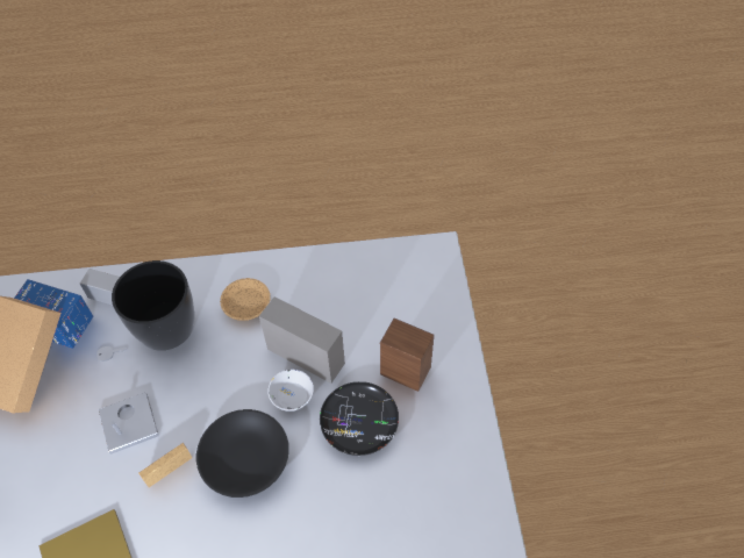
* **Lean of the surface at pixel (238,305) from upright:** 90°
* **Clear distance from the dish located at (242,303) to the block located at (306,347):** 4 cm
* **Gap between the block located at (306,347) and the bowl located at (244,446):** 10 cm
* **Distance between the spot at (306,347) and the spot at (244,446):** 17 cm
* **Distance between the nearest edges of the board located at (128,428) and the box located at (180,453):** 5 cm
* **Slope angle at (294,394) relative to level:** 0°
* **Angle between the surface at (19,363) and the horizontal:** 29°
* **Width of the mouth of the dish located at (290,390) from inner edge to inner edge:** 6 cm
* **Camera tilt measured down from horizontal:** 56°
